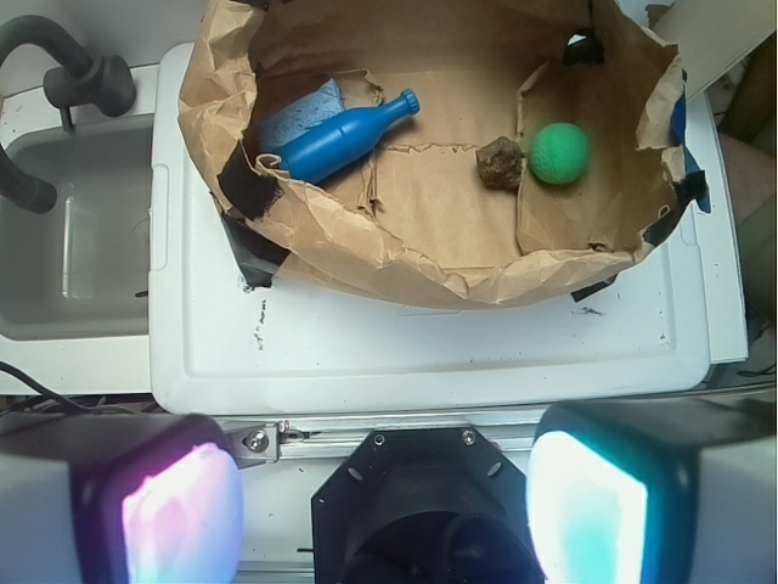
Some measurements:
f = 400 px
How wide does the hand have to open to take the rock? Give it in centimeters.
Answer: From the image, the width of the rock is estimated at 3.0 cm.
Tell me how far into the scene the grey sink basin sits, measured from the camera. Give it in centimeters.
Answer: Along the camera's viewing axis, the grey sink basin is 37.5 cm out.
